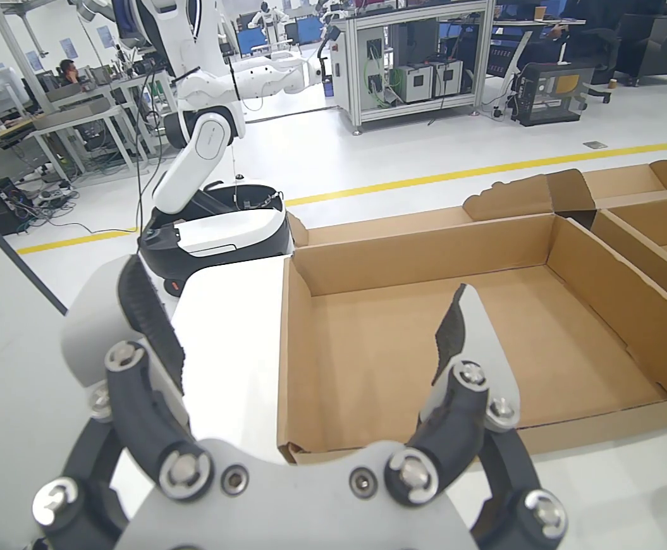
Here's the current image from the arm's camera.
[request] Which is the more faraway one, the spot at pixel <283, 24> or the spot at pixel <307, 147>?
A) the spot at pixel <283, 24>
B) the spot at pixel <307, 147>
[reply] A)
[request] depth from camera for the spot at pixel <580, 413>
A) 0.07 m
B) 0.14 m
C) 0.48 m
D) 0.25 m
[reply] D)
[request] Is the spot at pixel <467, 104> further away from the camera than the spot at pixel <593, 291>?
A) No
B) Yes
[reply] B)
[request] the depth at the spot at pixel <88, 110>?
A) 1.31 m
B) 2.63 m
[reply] B)
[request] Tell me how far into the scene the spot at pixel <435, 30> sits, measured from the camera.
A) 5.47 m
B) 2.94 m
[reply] B)
